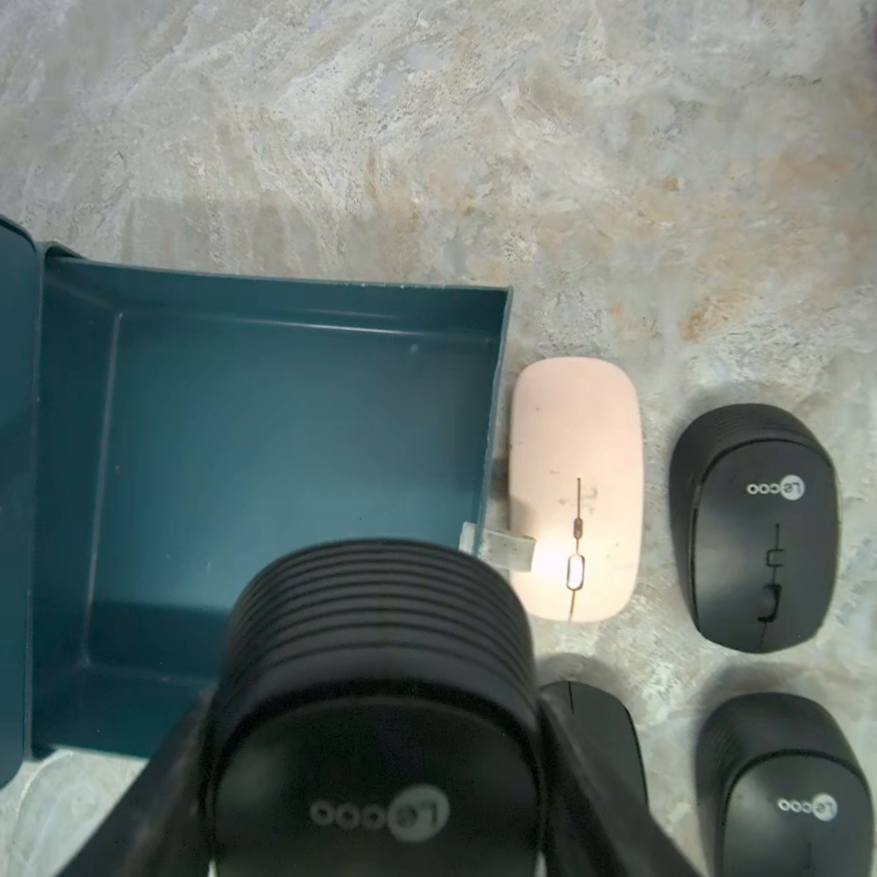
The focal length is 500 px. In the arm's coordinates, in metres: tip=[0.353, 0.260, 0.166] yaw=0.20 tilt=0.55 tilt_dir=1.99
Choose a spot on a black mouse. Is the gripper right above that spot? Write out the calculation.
Black mouse: at (751, 466)
Where the gripper would land: (436, 577)
Error right in the picture ≈ 0.130 m
Error up in the picture ≈ 0.051 m
Picture right, in the arm's axes = (cos(yaw), sin(yaw)) = (cos(0.20), sin(0.20)) = (0.980, 0.199)
Picture up, in the arm's axes = (-sin(yaw), cos(yaw)) = (-0.199, 0.980)
Move = error right × picture right + error up × picture up = 0.130 × (0.980, 0.199) + 0.051 × (-0.199, 0.980) = (0.117, 0.076) m
Goal = tip + move = (0.353, 0.260) + (0.117, 0.076) = (0.470, 0.336) m
Length of the move = √(0.117² + 0.076²) = 0.140 m
Lined up (within 0.02 m)? 0.140 ≥ 0.02, so no
